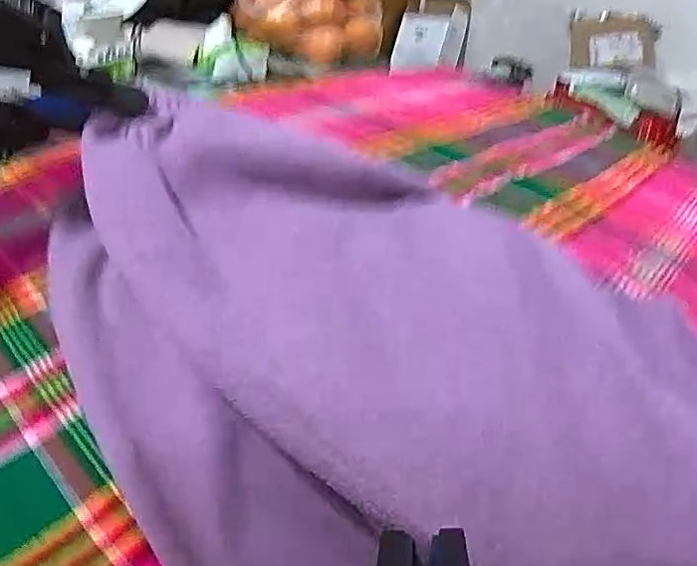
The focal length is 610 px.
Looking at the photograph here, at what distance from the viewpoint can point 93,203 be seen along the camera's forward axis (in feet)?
0.85

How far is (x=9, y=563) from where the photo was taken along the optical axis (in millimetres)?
154

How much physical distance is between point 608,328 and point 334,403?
0.11 meters

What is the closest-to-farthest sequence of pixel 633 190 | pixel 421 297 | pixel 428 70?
pixel 421 297 < pixel 633 190 < pixel 428 70

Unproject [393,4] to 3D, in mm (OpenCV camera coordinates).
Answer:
(106, -797, 1612)

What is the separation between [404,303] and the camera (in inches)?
9.36

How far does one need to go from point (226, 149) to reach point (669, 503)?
24.4cm

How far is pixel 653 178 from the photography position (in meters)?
0.48

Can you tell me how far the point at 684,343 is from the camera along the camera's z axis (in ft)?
0.76

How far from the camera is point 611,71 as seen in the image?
1.29 meters

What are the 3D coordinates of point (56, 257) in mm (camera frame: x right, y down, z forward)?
(-139, -17, 268)

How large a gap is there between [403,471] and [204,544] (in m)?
0.06

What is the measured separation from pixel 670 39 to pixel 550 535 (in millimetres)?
1546

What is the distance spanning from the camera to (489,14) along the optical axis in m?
1.60

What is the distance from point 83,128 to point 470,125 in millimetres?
335

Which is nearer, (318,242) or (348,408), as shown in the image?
(348,408)

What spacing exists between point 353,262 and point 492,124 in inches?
12.72

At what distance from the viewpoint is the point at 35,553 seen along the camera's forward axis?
159mm

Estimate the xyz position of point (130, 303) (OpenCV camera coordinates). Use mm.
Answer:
(-88, 6, 238)

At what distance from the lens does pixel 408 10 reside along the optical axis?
167.7 centimetres

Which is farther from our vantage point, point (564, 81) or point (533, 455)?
point (564, 81)

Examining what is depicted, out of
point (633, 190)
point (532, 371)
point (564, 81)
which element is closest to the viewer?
point (532, 371)
